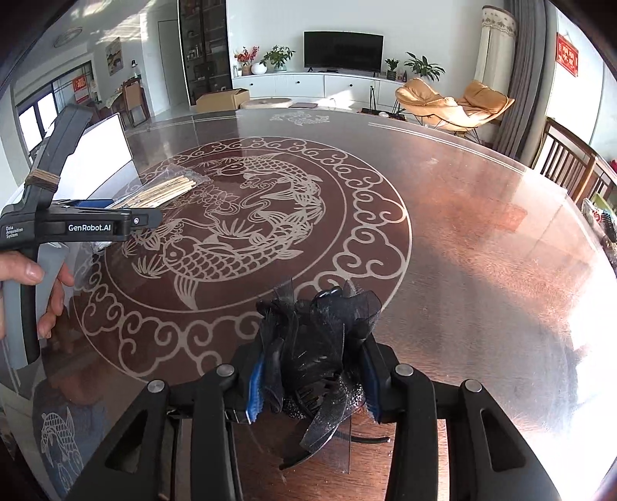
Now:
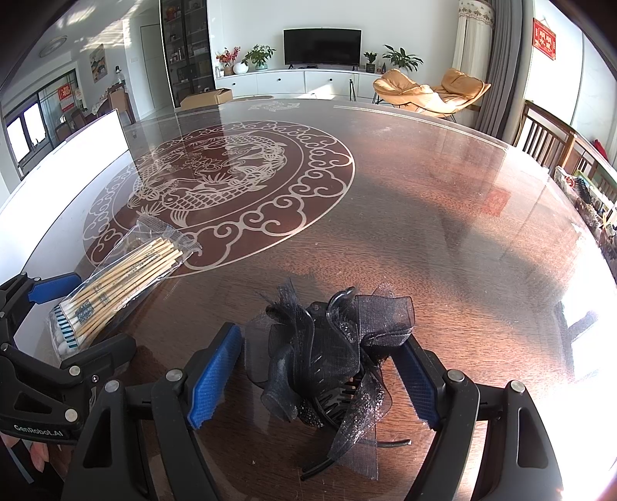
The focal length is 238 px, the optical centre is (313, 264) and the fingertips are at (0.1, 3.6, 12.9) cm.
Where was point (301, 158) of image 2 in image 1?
[343, 204]
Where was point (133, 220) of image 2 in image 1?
[128, 278]
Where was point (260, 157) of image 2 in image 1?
[289, 197]
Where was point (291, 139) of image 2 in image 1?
[327, 171]
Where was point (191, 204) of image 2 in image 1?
[201, 269]
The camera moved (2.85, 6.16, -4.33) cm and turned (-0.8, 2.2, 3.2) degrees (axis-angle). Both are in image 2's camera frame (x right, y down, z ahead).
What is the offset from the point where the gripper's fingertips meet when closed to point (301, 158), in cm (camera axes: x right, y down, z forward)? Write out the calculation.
Match in image 1: (343, 204)
Lens distortion: too large to triangulate
Depth ≈ 24.0 cm
Right of the camera ≈ -1.3 cm
Down from the camera ≈ -11.6 cm
Offset = (right, down, depth) - fingertips = (-1.3, -11.6, 24.0) - (0.1, 3.6, 12.9) = (-1.4, -15.2, 11.1) cm
Between the fingers? no
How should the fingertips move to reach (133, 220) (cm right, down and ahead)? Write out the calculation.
Match in image 1: (128, 278)
Lens distortion: too large to triangulate
Depth ≈ 18.4 cm
Right of the camera ≈ -17.9 cm
Down from the camera ≈ -4.4 cm
Offset = (right, down, depth) - fingertips = (-17.9, -4.4, 18.4) - (0.1, 3.6, 12.9) = (-18.0, -8.0, 5.5) cm
Between the fingers? no
